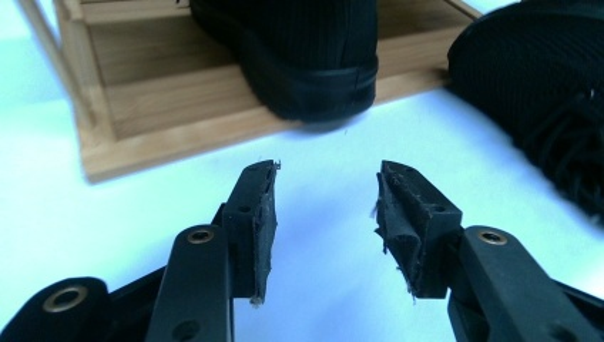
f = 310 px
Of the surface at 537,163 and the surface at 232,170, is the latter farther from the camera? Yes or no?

no

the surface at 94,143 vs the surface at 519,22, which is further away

the surface at 519,22

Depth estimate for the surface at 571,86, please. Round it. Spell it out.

twenty-one centimetres

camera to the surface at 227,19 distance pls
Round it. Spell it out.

twenty-five centimetres

